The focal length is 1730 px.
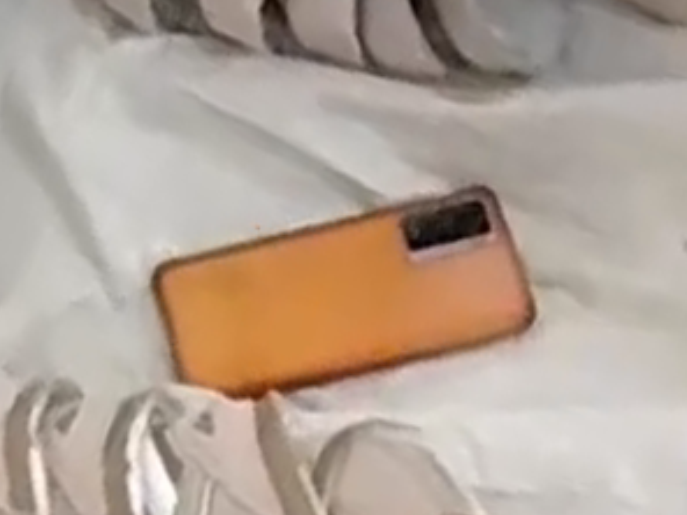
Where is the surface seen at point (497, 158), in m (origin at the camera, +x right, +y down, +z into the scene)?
(0.073, -0.046, 0.815)

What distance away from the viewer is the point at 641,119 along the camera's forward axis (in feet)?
2.638

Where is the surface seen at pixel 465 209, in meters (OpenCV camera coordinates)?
(0.057, -0.022, 0.811)

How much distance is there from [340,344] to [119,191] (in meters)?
0.132

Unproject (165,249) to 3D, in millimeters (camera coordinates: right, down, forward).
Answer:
(-83, -4, 805)

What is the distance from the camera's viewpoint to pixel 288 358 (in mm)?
772

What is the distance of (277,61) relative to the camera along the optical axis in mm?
839

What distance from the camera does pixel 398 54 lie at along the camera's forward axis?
0.825 meters

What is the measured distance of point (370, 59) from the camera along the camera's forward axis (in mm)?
825

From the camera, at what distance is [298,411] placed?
0.745m

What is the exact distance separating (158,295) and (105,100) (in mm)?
107

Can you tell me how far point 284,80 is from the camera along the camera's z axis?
836 mm

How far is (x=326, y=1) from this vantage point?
0.815m

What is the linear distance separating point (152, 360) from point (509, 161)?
19.2 cm

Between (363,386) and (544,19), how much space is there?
226 mm

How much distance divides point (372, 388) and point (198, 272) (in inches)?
4.04

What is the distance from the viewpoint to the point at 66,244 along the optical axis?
31.55 inches
